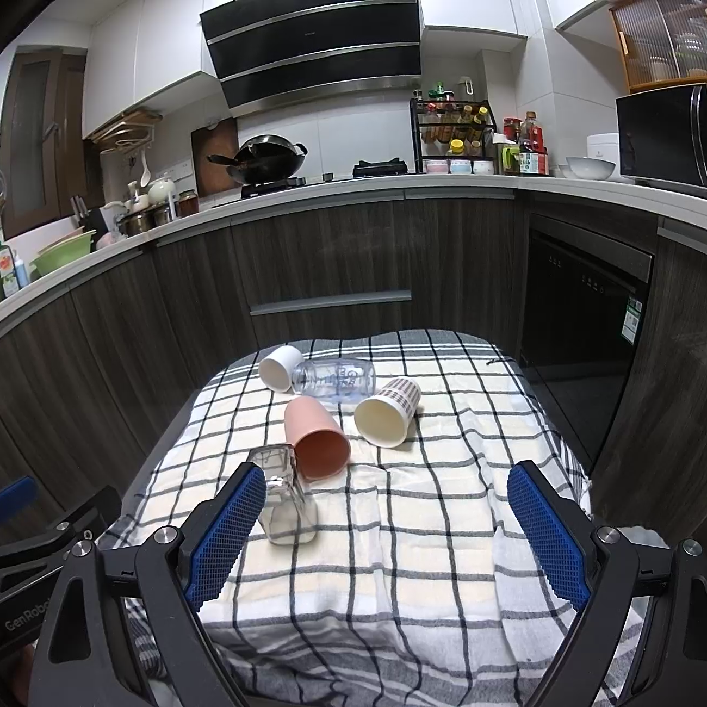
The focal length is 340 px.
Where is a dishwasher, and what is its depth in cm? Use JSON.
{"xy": [588, 283], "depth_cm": 66.3}
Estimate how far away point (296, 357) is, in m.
0.58
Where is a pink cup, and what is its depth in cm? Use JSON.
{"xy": [322, 447], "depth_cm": 40.7}
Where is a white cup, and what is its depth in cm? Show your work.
Position in the image: (382, 418)
Endpoints: (373, 444), (397, 378)
Apparent size = sqrt((397 - 373)^2 + (444 - 378)^2) = 70 px
Physical size ≈ 9.7 cm
Distance = focal length * physical size / apparent size = 340 * 9.7 / 70 = 47.1 cm
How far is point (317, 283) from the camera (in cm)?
111.9
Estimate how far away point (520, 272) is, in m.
1.07
